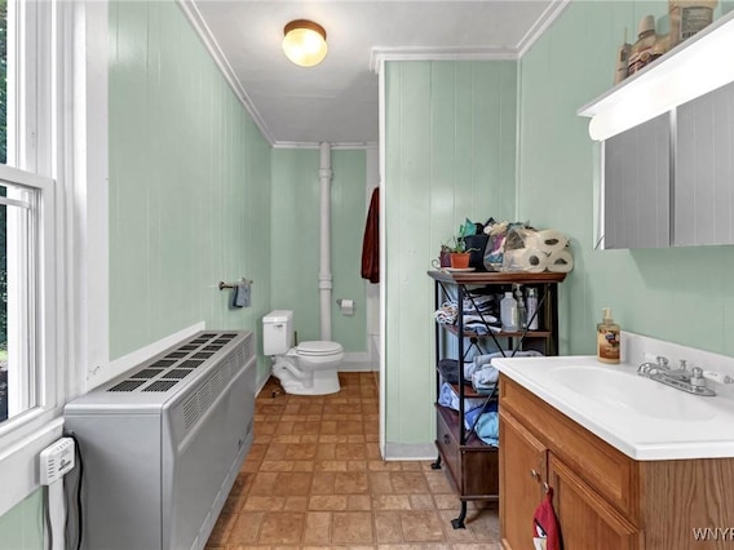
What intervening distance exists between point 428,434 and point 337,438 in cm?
63

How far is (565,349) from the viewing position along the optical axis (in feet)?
6.09

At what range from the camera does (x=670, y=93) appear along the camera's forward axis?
1.11 meters

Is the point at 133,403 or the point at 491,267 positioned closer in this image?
the point at 133,403

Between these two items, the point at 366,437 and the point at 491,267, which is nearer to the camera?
the point at 491,267

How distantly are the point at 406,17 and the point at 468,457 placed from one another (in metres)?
2.19

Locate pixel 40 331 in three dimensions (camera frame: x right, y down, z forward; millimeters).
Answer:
(-878, 151, 980)

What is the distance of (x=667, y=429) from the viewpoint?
2.66 feet

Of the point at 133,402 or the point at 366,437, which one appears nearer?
the point at 133,402

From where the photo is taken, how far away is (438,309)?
2189 mm

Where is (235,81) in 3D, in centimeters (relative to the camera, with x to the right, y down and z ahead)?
(-89, -131, 251)

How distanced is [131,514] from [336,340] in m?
3.07

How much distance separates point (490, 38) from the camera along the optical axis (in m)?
2.14

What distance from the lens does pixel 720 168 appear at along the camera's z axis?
1.00 m

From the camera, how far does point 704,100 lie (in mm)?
1018

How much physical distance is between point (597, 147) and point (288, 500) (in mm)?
2147

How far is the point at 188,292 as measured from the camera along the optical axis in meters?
1.81

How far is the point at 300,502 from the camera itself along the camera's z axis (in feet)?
6.05

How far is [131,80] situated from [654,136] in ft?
5.76

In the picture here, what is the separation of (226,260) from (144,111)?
1.16 meters

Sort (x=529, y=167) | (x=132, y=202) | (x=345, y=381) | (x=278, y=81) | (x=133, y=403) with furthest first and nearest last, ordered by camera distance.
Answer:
(x=345, y=381), (x=278, y=81), (x=529, y=167), (x=132, y=202), (x=133, y=403)

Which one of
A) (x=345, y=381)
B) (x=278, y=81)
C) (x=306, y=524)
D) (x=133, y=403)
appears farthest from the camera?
(x=345, y=381)

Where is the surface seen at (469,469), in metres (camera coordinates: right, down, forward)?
(0.47, 0.89, 1.72)
